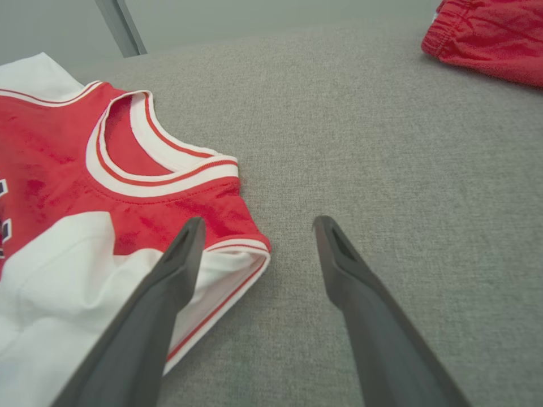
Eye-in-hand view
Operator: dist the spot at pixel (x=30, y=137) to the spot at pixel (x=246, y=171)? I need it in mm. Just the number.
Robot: 171
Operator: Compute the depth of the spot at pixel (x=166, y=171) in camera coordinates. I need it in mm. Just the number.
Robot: 171
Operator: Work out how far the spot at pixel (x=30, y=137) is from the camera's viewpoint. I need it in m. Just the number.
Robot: 0.195
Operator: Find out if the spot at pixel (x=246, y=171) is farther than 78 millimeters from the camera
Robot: yes
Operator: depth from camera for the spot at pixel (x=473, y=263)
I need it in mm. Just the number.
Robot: 129
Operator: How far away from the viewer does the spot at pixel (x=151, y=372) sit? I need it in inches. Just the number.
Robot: 2.4
